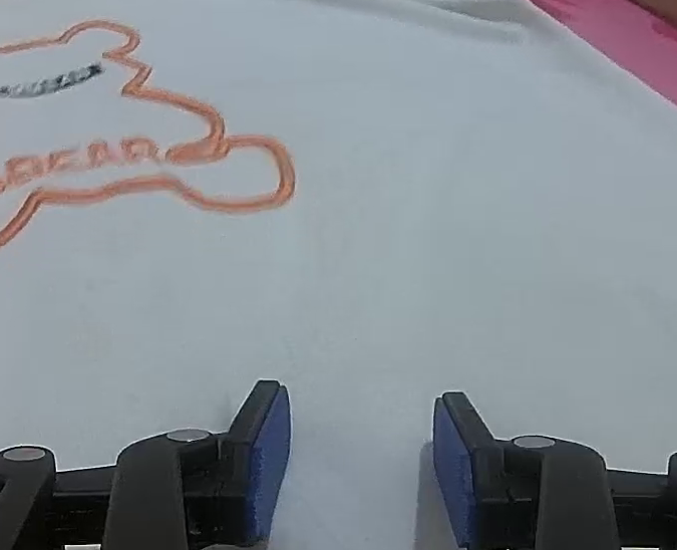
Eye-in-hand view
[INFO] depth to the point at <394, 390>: 7.2 inches.
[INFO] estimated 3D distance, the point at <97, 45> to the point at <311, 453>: 9.0 inches.
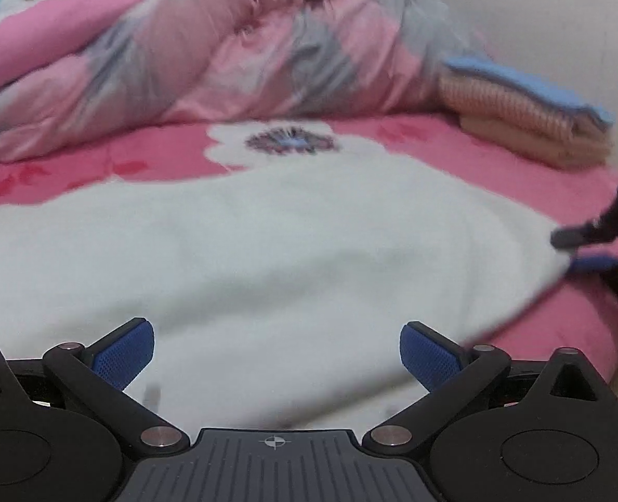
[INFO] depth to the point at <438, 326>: 8.0 inches.
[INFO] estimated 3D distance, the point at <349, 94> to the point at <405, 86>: 5.4 inches.
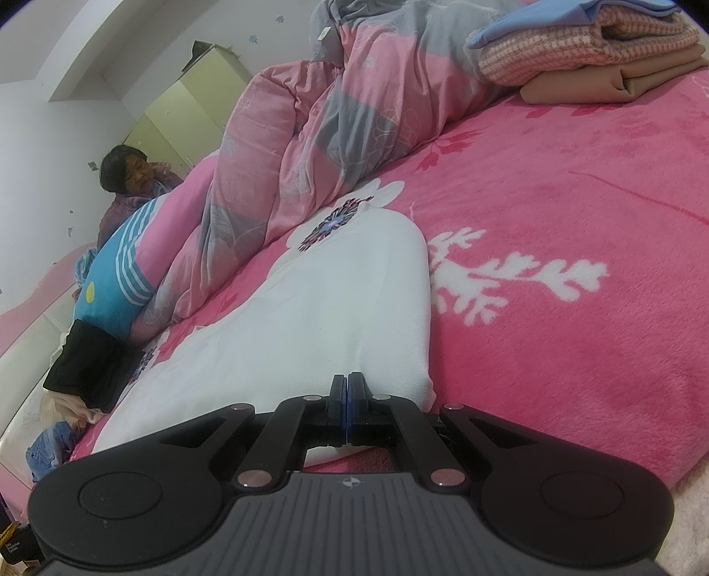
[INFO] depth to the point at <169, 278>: 26.7 inches.
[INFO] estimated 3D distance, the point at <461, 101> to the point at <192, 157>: 83.7 inches.
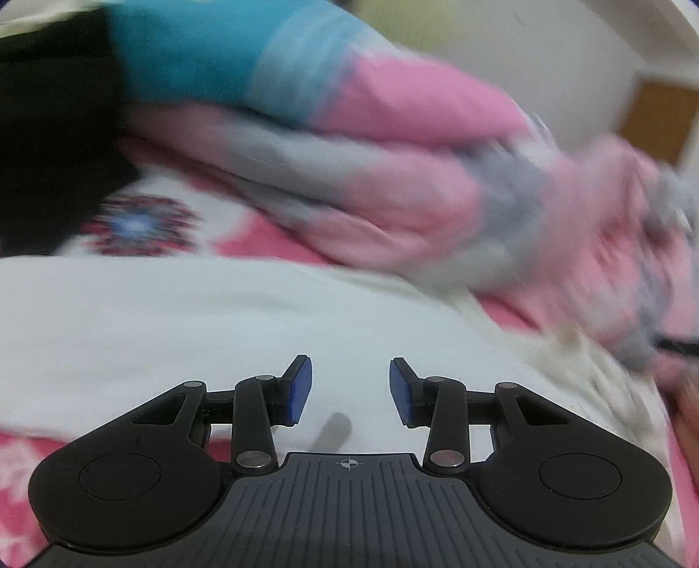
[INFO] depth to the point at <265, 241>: 12.7 inches.
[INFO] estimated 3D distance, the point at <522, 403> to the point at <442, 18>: 78.2 inches.
